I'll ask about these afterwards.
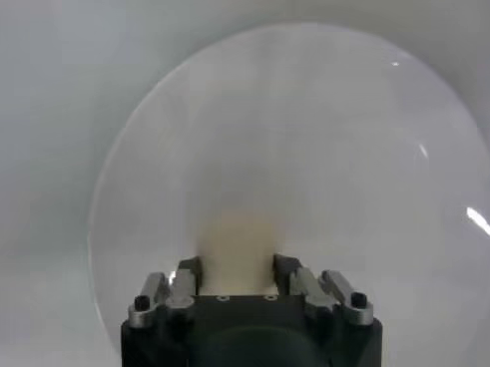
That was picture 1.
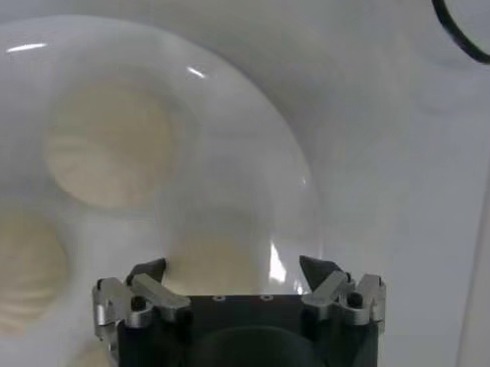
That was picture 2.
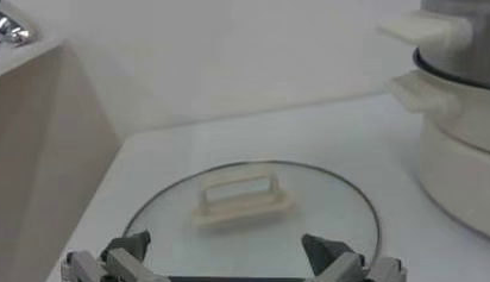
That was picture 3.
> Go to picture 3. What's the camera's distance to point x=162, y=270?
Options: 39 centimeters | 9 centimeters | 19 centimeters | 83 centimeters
39 centimeters
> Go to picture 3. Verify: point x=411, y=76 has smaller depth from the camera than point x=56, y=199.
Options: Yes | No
Yes
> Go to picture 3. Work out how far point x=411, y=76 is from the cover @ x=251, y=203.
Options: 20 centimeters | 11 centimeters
20 centimeters
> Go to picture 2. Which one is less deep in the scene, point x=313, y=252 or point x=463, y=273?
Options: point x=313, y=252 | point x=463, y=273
point x=313, y=252
